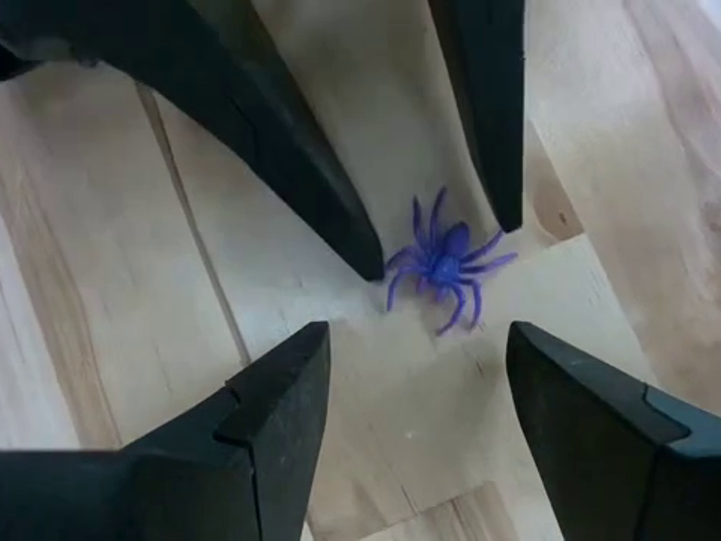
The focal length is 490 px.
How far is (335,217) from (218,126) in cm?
2.8

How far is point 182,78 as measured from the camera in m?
0.083

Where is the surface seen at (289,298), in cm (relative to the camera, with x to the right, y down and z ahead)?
(-1.7, 0.7, 11.8)

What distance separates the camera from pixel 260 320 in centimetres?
11.8

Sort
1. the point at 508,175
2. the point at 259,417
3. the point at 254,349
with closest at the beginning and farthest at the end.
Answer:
the point at 259,417
the point at 508,175
the point at 254,349

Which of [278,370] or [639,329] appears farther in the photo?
[639,329]

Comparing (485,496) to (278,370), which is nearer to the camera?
(278,370)

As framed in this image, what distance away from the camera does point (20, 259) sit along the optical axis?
0.408ft

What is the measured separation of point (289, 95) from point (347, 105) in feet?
0.082

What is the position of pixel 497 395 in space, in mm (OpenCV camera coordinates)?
(32, 29, 112)

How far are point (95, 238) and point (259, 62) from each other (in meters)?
0.065

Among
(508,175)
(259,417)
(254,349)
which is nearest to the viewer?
(259,417)

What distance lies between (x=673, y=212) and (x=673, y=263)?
0.040ft

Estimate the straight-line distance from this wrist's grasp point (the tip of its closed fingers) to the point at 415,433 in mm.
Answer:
21

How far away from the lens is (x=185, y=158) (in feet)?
0.405

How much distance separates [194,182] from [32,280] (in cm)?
4.7

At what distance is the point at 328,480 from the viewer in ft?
0.372

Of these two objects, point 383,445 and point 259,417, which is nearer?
point 259,417

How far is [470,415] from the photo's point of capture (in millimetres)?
112

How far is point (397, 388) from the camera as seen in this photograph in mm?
114

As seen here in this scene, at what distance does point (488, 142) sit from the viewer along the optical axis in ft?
0.303

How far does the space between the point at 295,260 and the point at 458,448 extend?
5.8cm

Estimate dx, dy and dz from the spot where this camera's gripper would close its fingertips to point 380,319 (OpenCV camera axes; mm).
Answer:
(-11, -6, 7)

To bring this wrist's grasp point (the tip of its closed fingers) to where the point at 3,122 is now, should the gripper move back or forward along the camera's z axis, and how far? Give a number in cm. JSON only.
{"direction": "forward", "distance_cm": 2.0}

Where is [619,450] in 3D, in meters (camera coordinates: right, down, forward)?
(0.036, 0.025, 0.066)

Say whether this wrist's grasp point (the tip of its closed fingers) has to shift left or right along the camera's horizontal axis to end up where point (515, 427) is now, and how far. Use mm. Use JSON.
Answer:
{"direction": "right", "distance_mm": 20}

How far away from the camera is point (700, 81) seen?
115 mm
